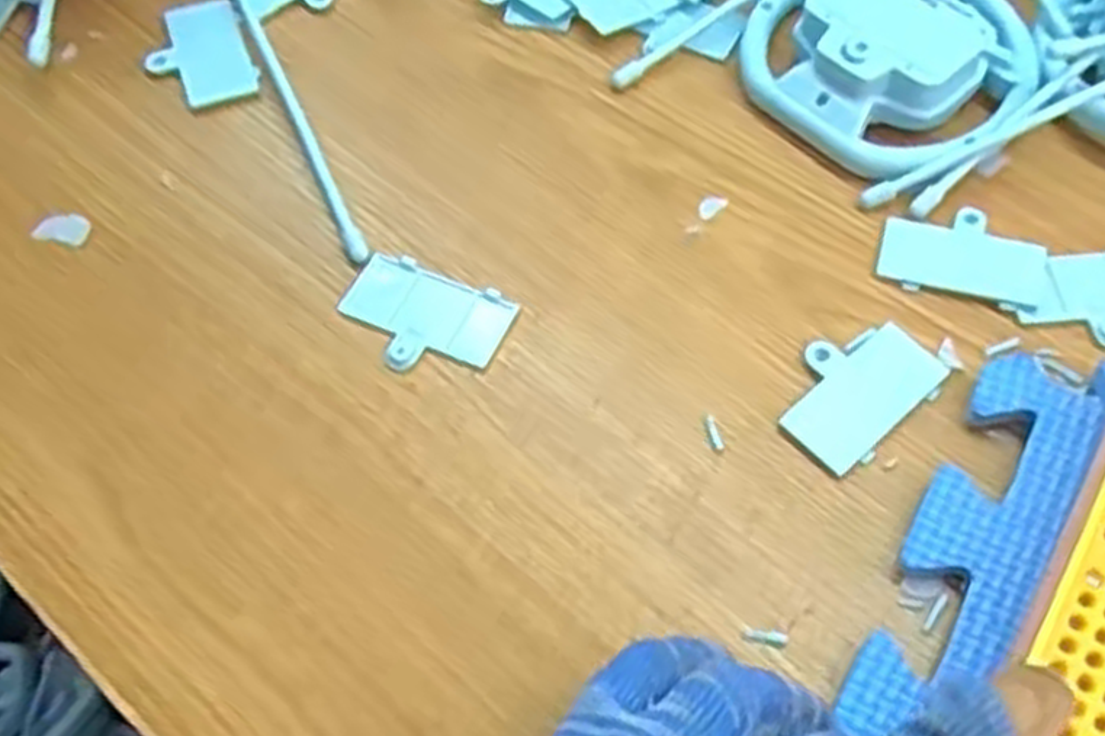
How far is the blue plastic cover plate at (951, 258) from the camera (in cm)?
37.5
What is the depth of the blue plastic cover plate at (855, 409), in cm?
34.5
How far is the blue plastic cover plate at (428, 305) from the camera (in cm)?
35.8
